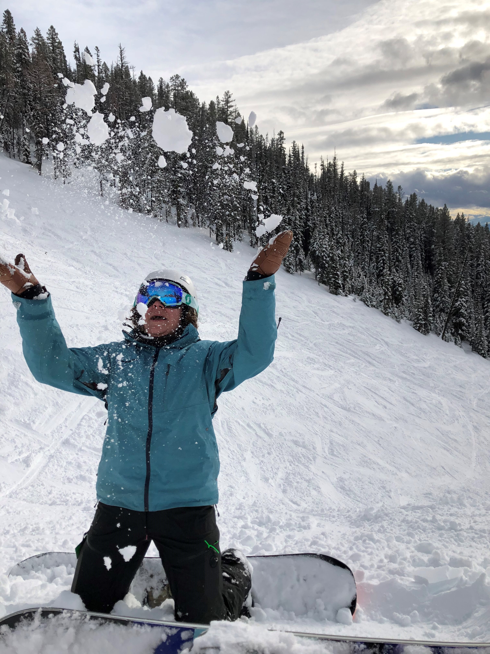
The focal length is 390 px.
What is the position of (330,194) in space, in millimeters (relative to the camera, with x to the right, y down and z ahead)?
(16192, -25155, 73500)

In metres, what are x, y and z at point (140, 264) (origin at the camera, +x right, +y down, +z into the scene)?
(-4.70, -2.80, 17.39)

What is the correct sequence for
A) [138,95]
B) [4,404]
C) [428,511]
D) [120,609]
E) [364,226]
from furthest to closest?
[364,226] > [138,95] > [4,404] > [428,511] > [120,609]

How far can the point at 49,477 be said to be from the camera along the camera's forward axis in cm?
453

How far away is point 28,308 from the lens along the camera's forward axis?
6.97ft

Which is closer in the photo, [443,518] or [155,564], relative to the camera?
[155,564]

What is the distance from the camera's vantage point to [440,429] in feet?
36.7

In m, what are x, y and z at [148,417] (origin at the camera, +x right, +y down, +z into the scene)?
(-0.52, 0.49, 2.07)

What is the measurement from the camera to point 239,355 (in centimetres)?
209

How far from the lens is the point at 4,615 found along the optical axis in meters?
2.26

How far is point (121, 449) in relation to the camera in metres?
2.08

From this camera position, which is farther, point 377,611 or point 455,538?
point 455,538

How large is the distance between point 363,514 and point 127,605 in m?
3.08

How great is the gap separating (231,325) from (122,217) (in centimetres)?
1700

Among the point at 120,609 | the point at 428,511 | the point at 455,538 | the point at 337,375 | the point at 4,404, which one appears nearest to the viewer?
the point at 120,609

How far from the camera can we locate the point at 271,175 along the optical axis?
48.7m

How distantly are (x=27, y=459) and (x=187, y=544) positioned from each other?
11.9 feet

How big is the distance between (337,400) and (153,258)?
12.3 metres

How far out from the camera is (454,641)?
2.25 metres

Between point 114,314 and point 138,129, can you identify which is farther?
point 138,129

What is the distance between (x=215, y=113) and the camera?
53.7 metres

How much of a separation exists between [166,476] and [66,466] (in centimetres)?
344

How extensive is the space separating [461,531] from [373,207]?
267 feet
